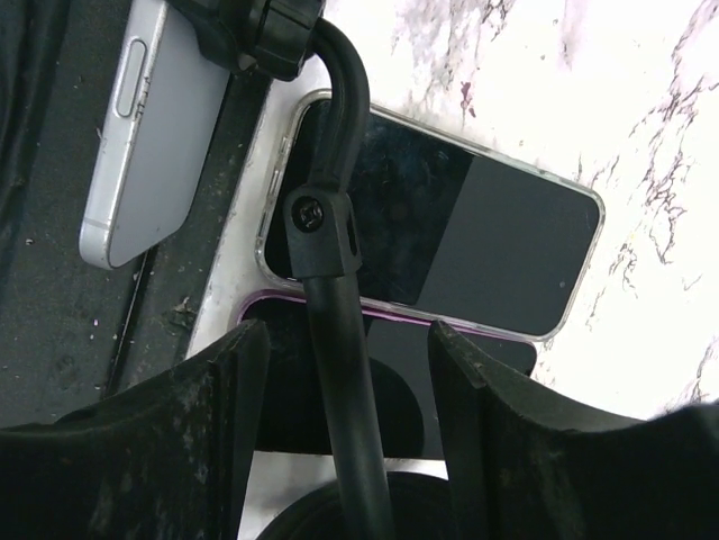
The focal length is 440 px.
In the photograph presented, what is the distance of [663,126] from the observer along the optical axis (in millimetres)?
216

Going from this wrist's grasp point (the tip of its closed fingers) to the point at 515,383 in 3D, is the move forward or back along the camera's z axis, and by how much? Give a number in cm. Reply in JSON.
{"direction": "back", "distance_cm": 6.0}

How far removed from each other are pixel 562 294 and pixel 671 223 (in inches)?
3.26

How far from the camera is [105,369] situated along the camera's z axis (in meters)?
0.170

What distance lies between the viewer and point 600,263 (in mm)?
227

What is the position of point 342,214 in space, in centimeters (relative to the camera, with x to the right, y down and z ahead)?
(-0.6, -1.8, 13.3)

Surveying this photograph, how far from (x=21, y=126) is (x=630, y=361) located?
1.001ft

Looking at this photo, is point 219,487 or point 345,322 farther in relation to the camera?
point 345,322

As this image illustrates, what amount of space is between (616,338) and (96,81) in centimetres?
27.0

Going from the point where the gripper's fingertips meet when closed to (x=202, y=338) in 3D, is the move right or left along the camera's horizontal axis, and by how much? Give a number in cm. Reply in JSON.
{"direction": "left", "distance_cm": 5.9}

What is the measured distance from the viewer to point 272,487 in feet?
0.672

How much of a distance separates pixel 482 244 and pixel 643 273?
0.365 feet

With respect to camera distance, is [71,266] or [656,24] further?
[656,24]

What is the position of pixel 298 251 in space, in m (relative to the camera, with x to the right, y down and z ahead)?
(-0.020, -0.007, 0.134)

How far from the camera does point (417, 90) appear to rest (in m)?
0.176

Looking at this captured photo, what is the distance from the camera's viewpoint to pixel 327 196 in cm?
12.9

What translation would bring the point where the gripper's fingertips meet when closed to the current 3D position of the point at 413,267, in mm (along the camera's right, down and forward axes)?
(27, -22, 36)

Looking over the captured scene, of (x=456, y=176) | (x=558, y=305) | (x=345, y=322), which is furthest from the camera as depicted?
(x=558, y=305)

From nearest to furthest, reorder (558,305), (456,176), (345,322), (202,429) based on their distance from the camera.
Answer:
(202,429), (345,322), (456,176), (558,305)

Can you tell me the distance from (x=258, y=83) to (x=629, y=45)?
0.168 metres

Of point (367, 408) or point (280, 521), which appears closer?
point (367, 408)

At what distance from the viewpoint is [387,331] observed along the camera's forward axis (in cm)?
19.1

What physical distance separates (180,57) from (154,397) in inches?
3.33

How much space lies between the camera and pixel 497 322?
8.07 inches

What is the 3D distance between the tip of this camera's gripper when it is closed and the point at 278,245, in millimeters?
44

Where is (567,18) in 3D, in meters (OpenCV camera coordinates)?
(0.088, -0.109, 0.186)

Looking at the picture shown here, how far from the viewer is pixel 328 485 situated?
0.681 feet
